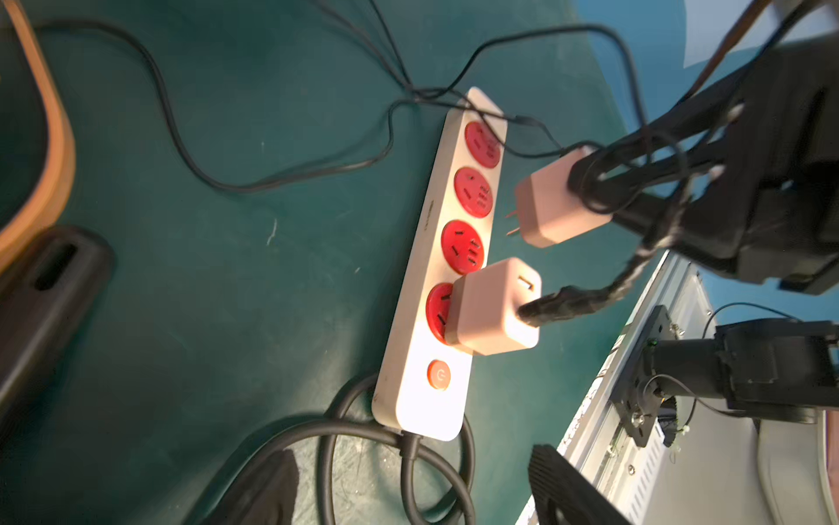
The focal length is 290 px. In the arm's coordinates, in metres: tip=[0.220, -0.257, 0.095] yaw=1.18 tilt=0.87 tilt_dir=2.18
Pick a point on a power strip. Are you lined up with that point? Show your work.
Power strip: at (422, 410)
Spot straight below the gripper: (335, 407)
Error right in the picture: about 0.038 m
Error up in the picture: about -0.001 m
Picture right, in the arm's axes = (cos(yaw), sin(yaw)) = (cos(1.18), sin(1.18)) = (0.381, 0.925)
Picture up, in the arm's axes = (-sin(yaw), cos(yaw)) = (-0.925, 0.381)
Move = error right * picture right + error up * picture up = 0.038 * (0.381, 0.925) + (-0.001) * (-0.925, 0.381) = (0.015, 0.035) m
Target = tip + move = (0.220, -0.257) + (0.015, 0.035) = (0.235, -0.222) m
Length of the move = sqrt(0.015^2 + 0.035^2) = 0.038 m
Lined up (within 0.02 m)? 0.038 >= 0.02, so no
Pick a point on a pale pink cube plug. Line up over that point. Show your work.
Pale pink cube plug: at (553, 204)
Spot straight below the gripper: (335, 407)
Error right in the picture: about 0.093 m
Error up in the picture: about 0.104 m
Picture right, in the arm's axes = (cos(yaw), sin(yaw)) = (cos(1.18), sin(1.18)) = (0.381, 0.925)
Picture up, in the arm's axes = (-sin(yaw), cos(yaw)) = (-0.925, 0.381)
Move = error right * picture right + error up * picture up = 0.093 * (0.381, 0.925) + 0.104 * (-0.925, 0.381) = (-0.061, 0.126) m
Target = tip + move = (0.220, -0.257) + (-0.061, 0.126) = (0.159, -0.131) m
Length of the move = sqrt((-0.061)^2 + 0.126^2) = 0.140 m
Lined up already (within 0.02 m)? 0.140 >= 0.02, so no
